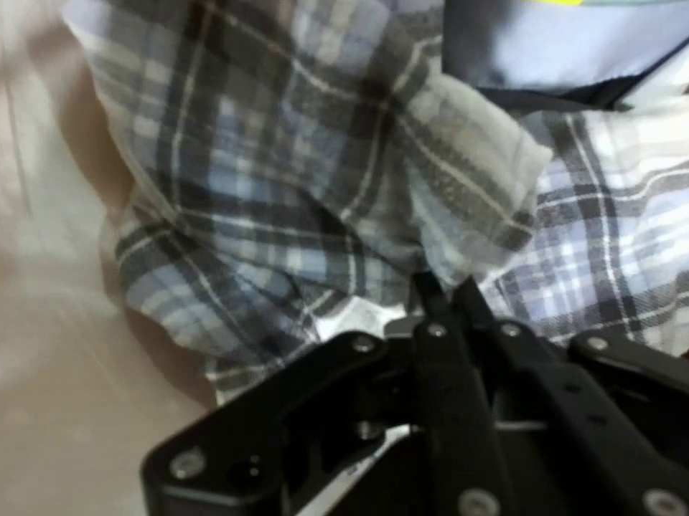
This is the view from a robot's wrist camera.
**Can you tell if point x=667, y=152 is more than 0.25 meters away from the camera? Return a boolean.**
false

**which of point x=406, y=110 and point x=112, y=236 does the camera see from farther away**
point x=112, y=236

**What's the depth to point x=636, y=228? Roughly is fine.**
0.19 meters

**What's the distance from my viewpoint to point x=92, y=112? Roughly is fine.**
0.15 meters

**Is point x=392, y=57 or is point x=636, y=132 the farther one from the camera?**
point x=636, y=132

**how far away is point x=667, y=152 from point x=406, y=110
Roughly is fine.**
0.10 meters

